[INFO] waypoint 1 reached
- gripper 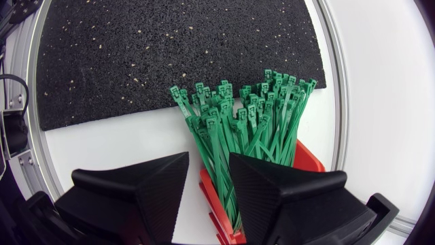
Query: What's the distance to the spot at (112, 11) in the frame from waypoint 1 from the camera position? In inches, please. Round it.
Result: 6 inches
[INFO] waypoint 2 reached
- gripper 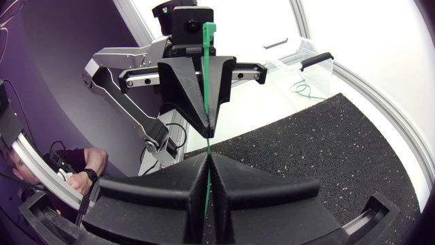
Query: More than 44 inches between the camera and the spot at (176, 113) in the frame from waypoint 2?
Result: no
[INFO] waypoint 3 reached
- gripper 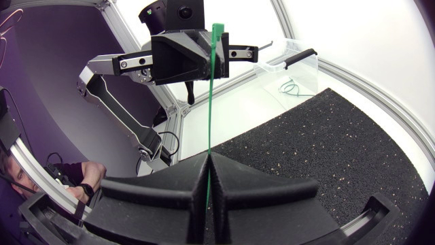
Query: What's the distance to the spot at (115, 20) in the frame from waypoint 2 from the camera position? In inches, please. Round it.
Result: 67 inches
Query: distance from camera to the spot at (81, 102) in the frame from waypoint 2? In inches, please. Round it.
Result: 41 inches
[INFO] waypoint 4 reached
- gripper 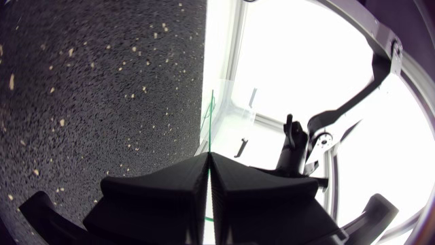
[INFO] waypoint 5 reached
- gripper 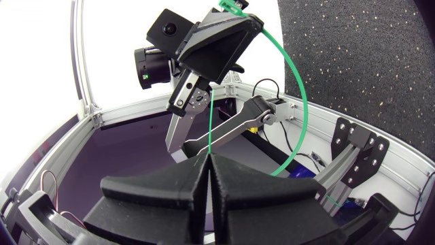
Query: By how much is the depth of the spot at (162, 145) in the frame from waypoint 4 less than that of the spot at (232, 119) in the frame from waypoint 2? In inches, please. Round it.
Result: 11 inches
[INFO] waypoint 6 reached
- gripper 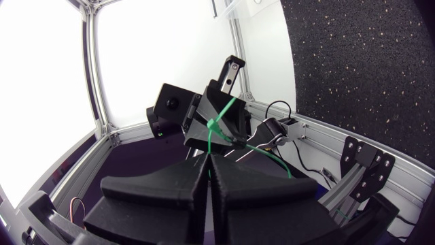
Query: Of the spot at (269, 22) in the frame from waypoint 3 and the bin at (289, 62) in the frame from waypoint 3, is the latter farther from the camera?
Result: no
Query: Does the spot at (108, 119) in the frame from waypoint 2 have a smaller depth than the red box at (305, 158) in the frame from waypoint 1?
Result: no
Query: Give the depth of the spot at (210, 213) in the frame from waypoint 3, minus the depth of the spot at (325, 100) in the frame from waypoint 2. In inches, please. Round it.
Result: -4 inches
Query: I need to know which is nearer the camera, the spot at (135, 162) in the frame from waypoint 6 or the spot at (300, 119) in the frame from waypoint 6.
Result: the spot at (300, 119) in the frame from waypoint 6
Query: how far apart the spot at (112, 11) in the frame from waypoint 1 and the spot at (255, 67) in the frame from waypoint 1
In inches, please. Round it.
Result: 10 inches
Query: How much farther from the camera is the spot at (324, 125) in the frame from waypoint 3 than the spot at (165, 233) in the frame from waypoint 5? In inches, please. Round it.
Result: 12 inches
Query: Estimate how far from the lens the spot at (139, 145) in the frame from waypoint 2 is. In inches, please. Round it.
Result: 66 inches
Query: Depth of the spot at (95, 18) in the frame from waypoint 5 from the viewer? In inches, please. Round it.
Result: 19 inches
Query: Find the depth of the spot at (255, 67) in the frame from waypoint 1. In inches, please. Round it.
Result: 9 inches
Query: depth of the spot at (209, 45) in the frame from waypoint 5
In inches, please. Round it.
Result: 5 inches
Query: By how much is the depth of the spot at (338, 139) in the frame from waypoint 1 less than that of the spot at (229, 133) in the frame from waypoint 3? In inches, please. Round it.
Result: 7 inches
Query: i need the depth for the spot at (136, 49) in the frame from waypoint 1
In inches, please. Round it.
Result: 7 inches
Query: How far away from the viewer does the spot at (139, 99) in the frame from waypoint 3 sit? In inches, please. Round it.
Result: 84 inches
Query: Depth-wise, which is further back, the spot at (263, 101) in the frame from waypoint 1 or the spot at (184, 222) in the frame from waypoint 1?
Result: the spot at (184, 222) in the frame from waypoint 1
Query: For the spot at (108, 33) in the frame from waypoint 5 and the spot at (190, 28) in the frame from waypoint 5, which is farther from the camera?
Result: the spot at (108, 33) in the frame from waypoint 5
